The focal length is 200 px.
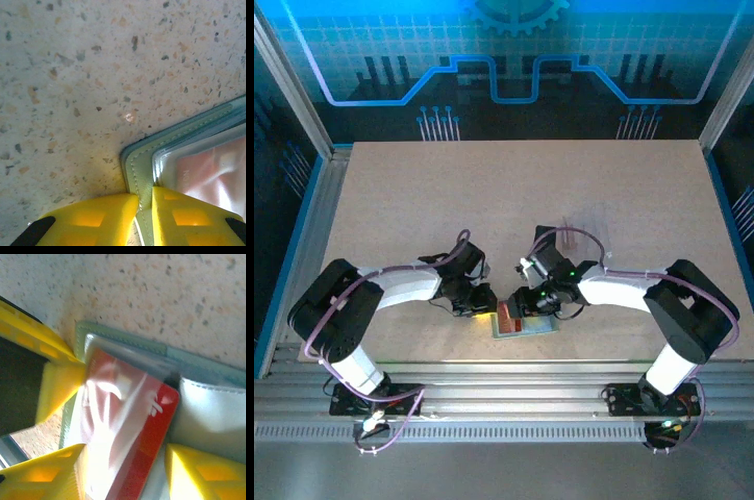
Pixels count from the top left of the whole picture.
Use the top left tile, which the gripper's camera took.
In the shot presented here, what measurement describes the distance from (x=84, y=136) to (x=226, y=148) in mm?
62

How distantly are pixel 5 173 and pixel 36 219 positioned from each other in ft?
0.074

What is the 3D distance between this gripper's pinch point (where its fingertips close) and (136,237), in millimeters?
28

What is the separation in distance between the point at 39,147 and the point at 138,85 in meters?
0.037

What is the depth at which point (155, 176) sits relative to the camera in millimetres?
83

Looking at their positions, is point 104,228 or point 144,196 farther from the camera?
point 144,196

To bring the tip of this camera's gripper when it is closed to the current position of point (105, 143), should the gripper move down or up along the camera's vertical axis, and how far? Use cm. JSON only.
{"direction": "up", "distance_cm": 2.7}

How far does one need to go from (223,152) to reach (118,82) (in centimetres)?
5.7

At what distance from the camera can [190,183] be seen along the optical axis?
0.086 metres

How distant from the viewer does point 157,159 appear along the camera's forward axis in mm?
78

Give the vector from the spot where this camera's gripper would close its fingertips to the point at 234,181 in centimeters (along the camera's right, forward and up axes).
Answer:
(4.8, 0.3, 0.5)

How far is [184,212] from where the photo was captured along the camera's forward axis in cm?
6.8

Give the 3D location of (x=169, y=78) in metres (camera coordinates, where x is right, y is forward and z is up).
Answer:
(0.017, 0.071, 0.016)

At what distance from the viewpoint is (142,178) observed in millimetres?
81

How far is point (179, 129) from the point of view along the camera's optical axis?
0.081 metres

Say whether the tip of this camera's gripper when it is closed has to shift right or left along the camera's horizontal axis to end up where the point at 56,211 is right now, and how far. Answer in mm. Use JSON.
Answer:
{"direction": "left", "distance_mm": 30}

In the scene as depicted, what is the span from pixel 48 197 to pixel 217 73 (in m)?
0.081

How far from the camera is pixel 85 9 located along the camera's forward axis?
5.2 cm

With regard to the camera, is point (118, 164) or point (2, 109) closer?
point (2, 109)

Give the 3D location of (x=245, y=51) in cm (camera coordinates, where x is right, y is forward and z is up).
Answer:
(5.3, 8.3, 3.1)

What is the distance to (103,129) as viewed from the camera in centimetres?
6.9

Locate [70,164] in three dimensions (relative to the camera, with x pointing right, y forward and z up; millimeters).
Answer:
(-17, 69, -14)

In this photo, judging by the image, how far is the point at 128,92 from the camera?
0.067 m
